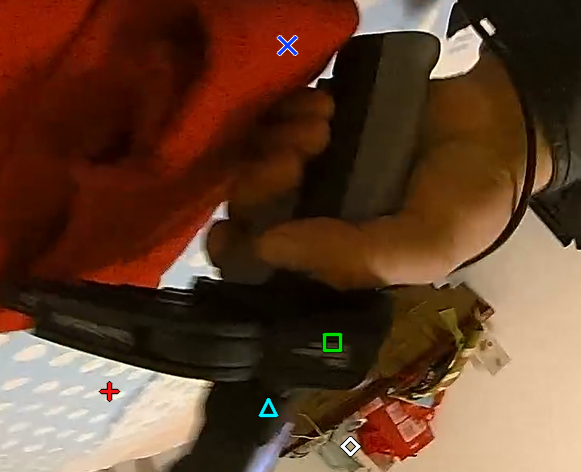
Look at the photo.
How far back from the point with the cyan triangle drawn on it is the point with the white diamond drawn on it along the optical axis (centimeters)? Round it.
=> The point with the white diamond drawn on it is farther by 232cm.
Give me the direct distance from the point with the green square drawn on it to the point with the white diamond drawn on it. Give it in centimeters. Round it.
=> I get 261cm.
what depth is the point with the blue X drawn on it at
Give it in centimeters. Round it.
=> 15cm or so.
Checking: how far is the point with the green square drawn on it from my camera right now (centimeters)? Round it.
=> Somewhere near 14cm.
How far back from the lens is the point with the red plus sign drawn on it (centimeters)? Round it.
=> It's about 58cm away.
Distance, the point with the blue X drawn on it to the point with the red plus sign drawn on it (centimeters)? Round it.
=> 55cm or so.
